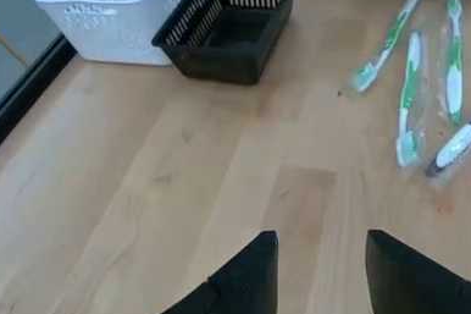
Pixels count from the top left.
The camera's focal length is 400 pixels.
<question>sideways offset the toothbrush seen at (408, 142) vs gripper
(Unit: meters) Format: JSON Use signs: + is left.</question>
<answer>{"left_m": -0.095}</answer>
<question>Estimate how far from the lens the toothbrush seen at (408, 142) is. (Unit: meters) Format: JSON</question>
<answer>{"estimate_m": 0.335}</answer>
